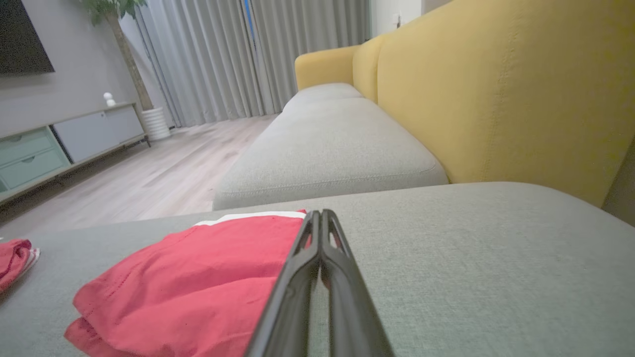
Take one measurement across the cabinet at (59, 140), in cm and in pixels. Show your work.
Physical span ≈ 34.5 cm
Opposite edges: (52, 123), (73, 168)
Apparent span = √((73 - 52)² + (168 - 123)²) = 50 px
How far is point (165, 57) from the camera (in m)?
3.158
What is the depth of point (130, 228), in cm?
38.9
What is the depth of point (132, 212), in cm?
129.8
